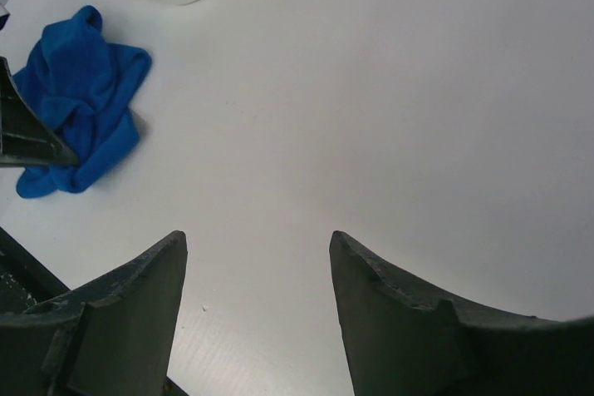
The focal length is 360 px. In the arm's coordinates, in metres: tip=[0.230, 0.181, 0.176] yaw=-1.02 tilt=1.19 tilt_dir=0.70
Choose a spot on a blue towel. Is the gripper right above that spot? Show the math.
Blue towel: pixel (81, 76)
Where the gripper would land: (330, 267)
Offset right in the picture ≈ -0.291 m
Offset up in the picture ≈ 0.241 m
Picture right, in the arm's axes = (cos(yaw), sin(yaw)) = (cos(-1.02), sin(-1.02)) = (0.523, -0.852)
Picture up, in the arm's axes = (-sin(yaw), cos(yaw)) = (0.852, 0.523)
Move = offset right × picture right + offset up × picture up = -0.291 × (0.523, -0.852) + 0.241 × (0.852, 0.523) = (0.053, 0.374) m
Target = tip + move = (0.230, 0.181) + (0.053, 0.374) = (0.283, 0.555) m
Distance to move = √(0.053² + 0.374²) = 0.378 m
Lined up (within 0.02 m)? 0.378 ≥ 0.02, so no
